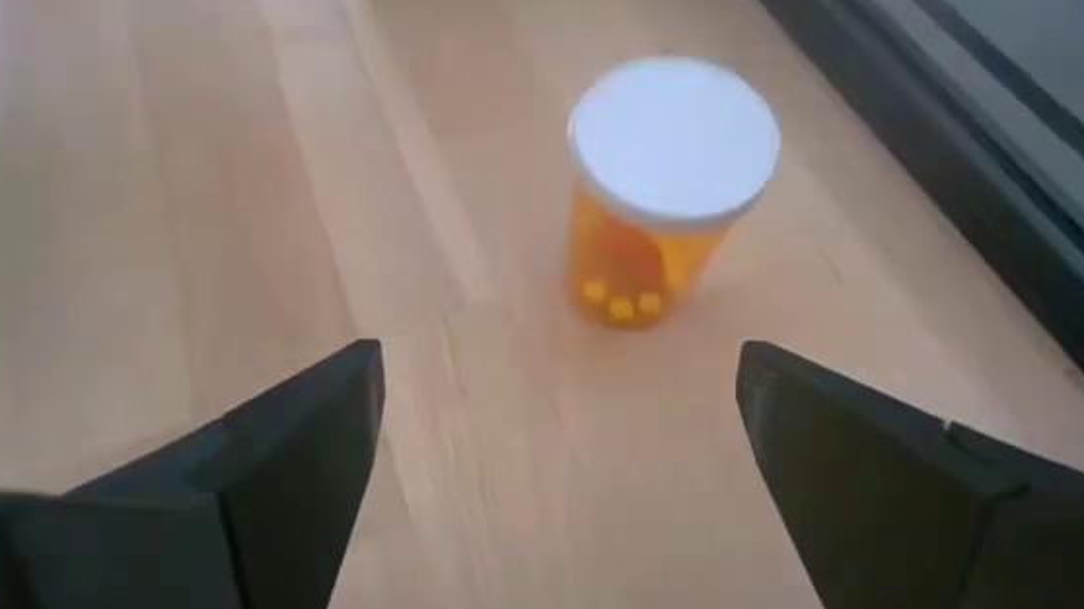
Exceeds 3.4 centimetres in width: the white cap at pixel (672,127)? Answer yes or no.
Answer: Yes
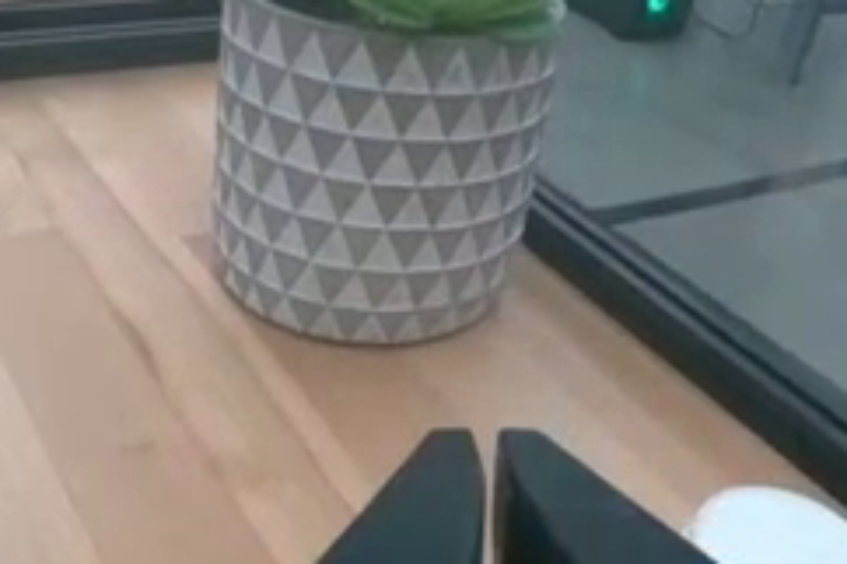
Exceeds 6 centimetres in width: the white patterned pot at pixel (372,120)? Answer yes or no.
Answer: Yes
